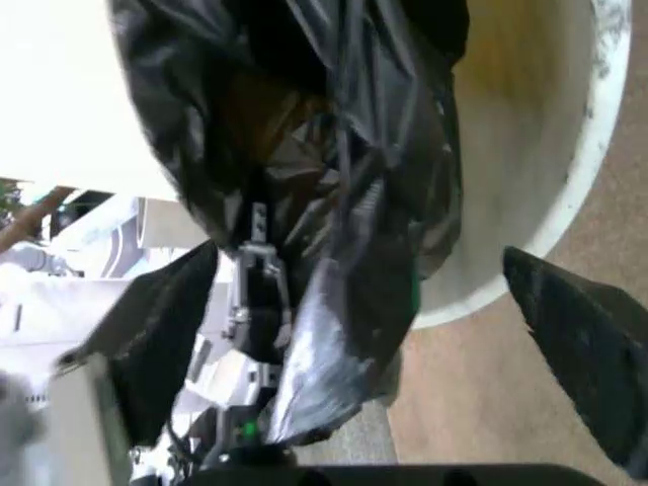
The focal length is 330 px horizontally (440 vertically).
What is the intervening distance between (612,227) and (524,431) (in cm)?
26.2

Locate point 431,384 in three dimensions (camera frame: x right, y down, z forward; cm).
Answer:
(23.2, 21.5, 67.3)

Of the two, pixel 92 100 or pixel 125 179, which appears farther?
pixel 125 179

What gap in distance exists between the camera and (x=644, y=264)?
412mm

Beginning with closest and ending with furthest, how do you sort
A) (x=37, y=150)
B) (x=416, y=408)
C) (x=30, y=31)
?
(x=30, y=31) → (x=37, y=150) → (x=416, y=408)

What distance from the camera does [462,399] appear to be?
24.17 inches

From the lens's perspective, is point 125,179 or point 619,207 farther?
point 125,179

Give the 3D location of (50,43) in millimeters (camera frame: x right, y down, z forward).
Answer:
(-362, -204, 443)

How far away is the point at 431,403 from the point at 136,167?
683 millimetres

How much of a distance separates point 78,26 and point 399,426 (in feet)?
2.59

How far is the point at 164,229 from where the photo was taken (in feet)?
3.62

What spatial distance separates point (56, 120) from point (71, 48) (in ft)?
0.39

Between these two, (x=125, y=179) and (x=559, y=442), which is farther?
(x=125, y=179)

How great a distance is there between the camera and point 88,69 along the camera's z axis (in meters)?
0.48

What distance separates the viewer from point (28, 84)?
1.556ft

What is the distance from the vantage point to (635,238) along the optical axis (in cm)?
42.0

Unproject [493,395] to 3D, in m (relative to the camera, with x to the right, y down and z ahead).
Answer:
(0.303, 0.195, 0.564)

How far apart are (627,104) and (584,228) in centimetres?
13.1

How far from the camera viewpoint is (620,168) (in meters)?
0.44

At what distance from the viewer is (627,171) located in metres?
0.43

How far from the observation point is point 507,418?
54.0 cm

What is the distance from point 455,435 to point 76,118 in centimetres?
78.2

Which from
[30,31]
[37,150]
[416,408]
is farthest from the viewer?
[416,408]
